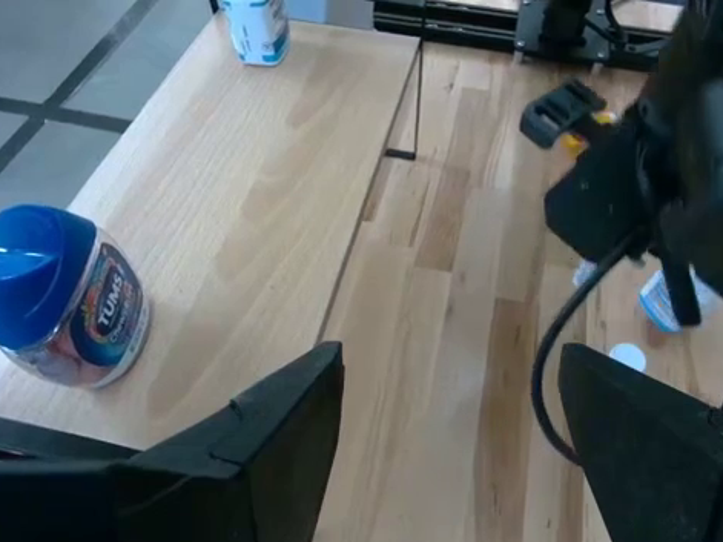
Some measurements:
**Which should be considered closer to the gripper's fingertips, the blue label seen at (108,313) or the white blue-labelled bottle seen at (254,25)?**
blue label

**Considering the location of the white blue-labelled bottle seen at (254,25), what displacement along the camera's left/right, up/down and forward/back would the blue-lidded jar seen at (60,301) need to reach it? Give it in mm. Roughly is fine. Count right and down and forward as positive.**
(25, -212, 180)

